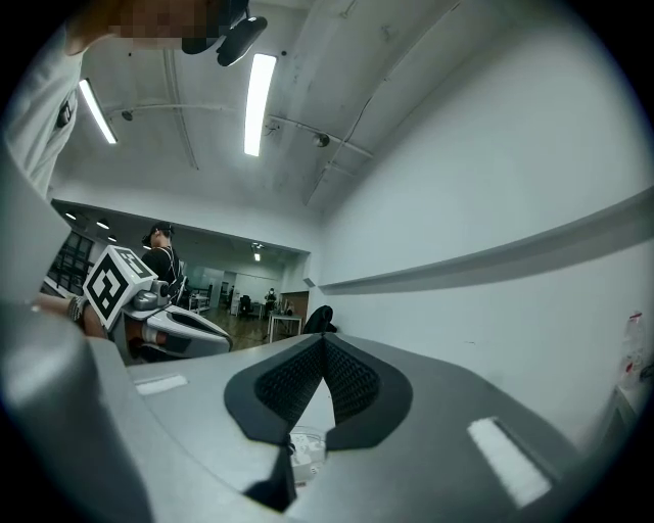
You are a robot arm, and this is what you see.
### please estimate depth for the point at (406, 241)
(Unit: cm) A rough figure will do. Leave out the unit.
112

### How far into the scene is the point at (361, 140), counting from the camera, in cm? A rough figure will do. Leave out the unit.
165

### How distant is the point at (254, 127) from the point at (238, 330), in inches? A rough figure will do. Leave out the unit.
183

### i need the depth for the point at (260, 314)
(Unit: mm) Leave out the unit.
5042

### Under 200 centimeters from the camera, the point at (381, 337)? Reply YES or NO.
YES

